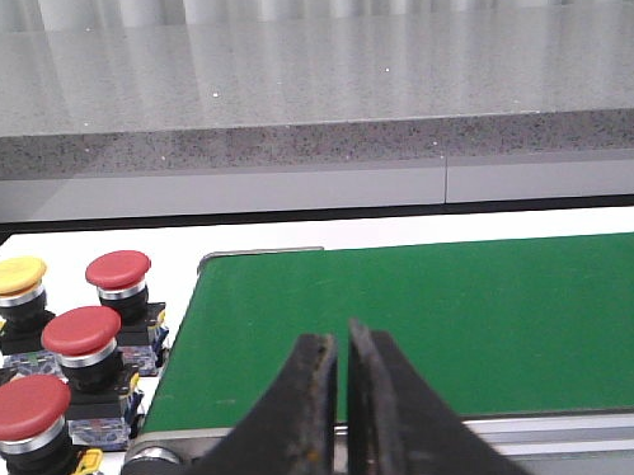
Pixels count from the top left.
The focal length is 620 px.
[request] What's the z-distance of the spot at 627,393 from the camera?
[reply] 26.2cm
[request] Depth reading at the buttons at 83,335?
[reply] 32.1cm
